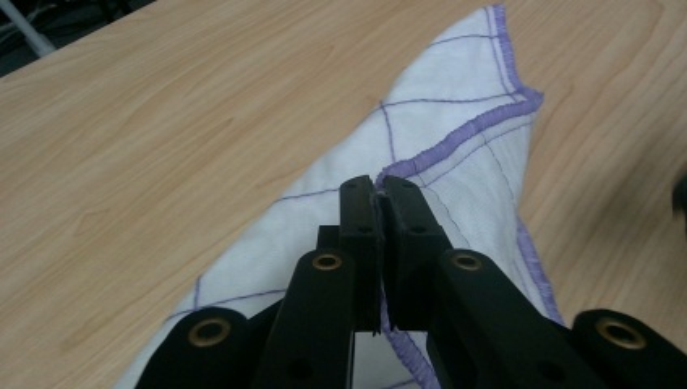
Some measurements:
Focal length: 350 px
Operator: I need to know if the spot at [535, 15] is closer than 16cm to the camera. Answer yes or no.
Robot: No.
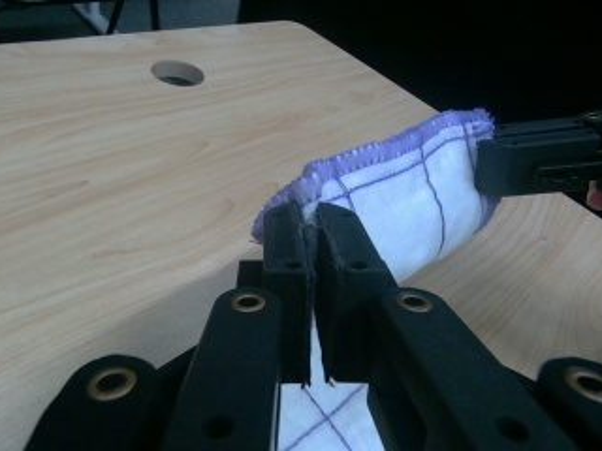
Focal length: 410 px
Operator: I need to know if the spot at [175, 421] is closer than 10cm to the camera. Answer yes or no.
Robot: Yes.
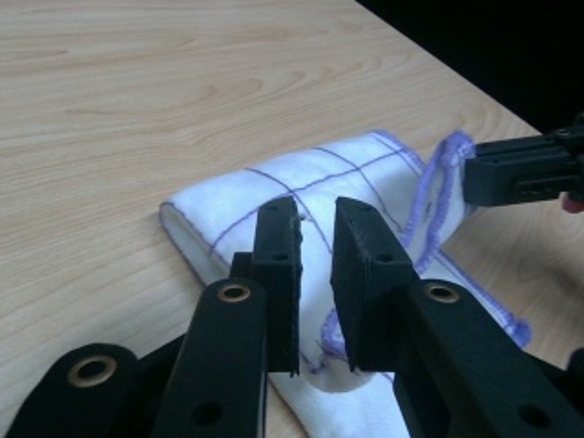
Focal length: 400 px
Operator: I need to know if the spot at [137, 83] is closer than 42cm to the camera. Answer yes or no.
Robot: Yes.
